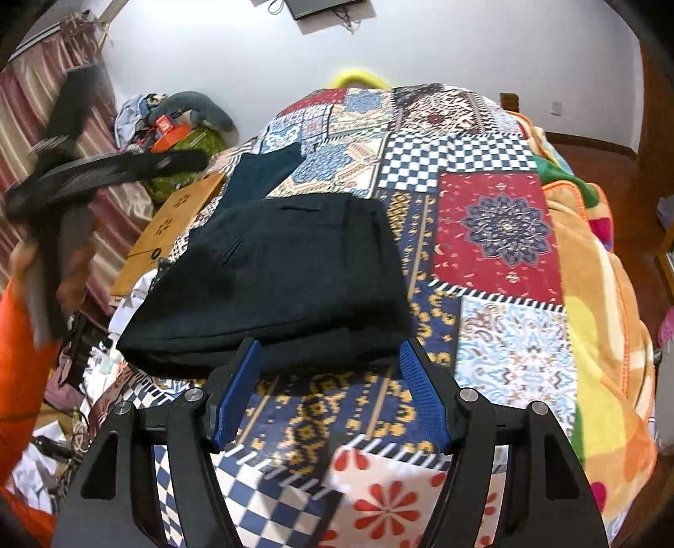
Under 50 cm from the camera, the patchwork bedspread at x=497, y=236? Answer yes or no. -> Yes
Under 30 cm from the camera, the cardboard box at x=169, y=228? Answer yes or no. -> No
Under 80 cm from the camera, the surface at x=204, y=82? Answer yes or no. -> No
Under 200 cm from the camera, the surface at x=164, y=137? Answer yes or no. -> Yes
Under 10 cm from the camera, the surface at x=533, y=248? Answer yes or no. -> No
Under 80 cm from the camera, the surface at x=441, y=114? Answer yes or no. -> Yes
